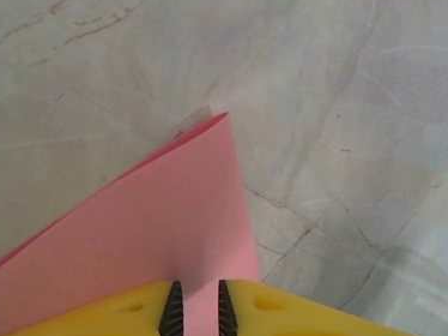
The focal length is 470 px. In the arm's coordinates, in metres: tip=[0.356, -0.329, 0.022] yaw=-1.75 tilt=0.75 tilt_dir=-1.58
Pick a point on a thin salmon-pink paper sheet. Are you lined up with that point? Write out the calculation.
Thin salmon-pink paper sheet: at (169, 221)
Where the gripper would land if lowered vertically: (185, 294)
Offset right in the image ≈ -0.004 m
Offset up in the image ≈ 0.019 m
Image right, in the arm's axes = (cos(yaw), sin(yaw)) = (cos(-1.75), sin(-1.75)) = (-0.178, -0.984)
Image up, in the arm's axes = (-sin(yaw), cos(yaw)) = (0.984, -0.178)
Move = offset right · image right + offset up · image up = -0.004 · (-0.178, -0.984) + 0.019 · (0.984, -0.178) = (0.019, 0.001) m
Goal = tip + move = (0.356, -0.329) + (0.019, 0.001) = (0.375, -0.328) m
Length of the move = √(0.019² + 0.001²) = 0.019 m
Lined up (within 0.02 m)? 0.019 < 0.02, so yes
